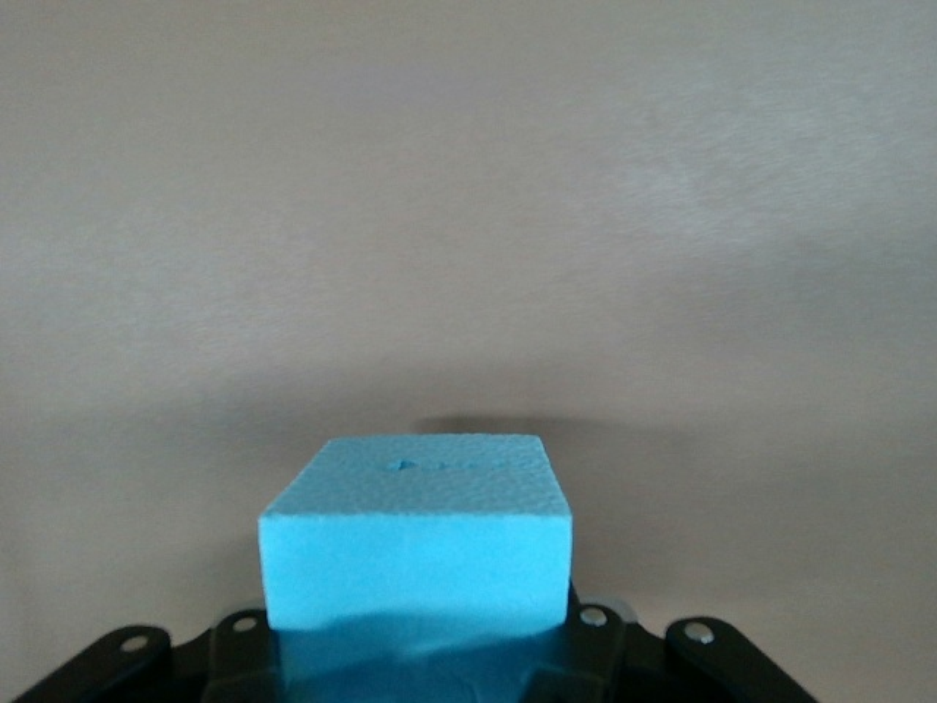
Estimate how far from the lens the light blue block is. (Unit: millimeters) Format: JSON
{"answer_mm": 102}

The light blue block less wide than 30 mm? Format: JSON
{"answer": false}

